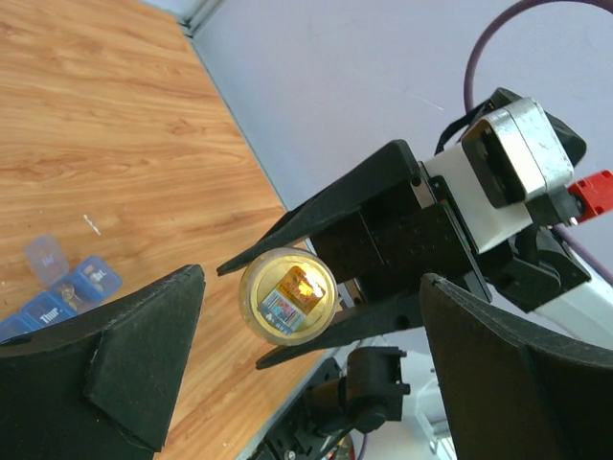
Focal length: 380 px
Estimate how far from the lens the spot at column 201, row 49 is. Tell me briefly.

About 33.2 inches.

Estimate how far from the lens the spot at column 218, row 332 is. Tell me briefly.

About 18.1 inches.

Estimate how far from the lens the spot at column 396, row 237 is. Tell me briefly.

About 8.5 inches.

